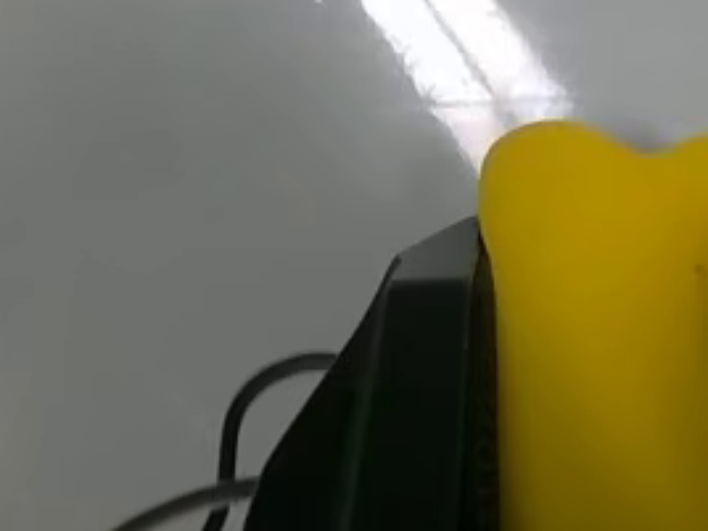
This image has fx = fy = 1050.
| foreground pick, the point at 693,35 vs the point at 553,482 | the point at 553,482 |
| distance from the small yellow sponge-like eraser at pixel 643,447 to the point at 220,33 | 0.074 m |
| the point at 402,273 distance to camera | 0.081 m |
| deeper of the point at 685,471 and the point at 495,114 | the point at 495,114 |
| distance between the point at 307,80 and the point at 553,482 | 0.062 m |
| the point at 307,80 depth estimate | 0.126 m |
